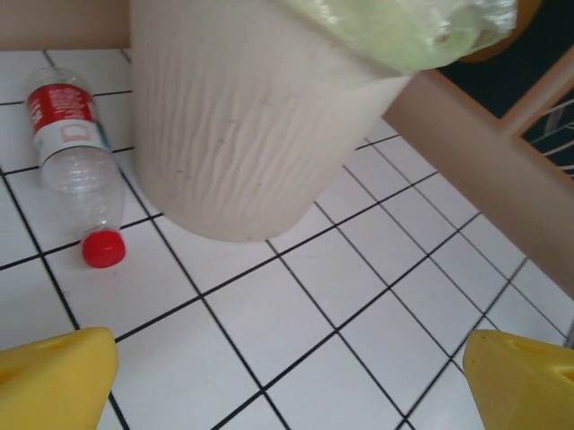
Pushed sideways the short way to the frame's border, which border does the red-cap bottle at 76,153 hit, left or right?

Left.

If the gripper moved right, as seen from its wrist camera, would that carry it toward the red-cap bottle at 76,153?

No.

